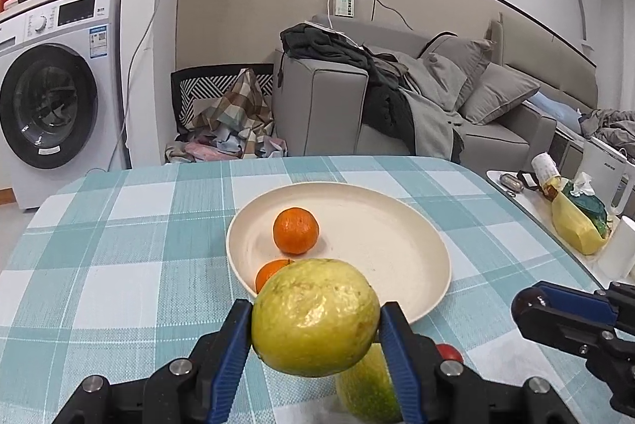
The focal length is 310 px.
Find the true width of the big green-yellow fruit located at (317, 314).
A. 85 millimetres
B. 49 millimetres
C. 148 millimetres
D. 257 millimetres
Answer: B. 49 millimetres
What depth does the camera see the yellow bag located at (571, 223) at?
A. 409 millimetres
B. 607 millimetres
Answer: B. 607 millimetres
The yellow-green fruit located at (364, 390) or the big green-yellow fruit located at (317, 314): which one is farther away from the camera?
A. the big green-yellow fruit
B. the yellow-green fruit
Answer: B. the yellow-green fruit
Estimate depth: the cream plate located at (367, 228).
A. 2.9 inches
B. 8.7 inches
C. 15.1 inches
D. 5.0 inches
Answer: C. 15.1 inches
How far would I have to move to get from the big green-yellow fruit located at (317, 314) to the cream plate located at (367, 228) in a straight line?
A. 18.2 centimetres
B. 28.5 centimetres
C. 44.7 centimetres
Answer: B. 28.5 centimetres
